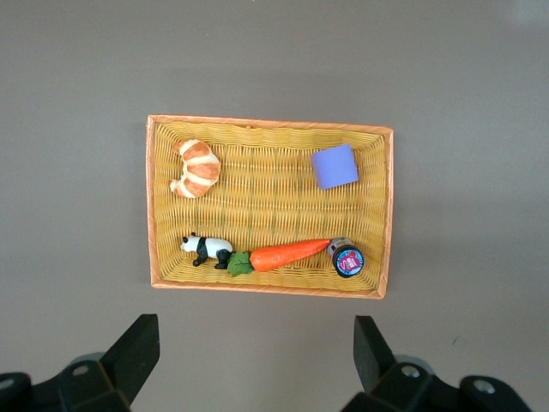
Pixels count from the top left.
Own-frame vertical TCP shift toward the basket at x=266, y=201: Up.
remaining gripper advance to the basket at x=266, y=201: 439 mm.
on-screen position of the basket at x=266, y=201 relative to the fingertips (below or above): Above.
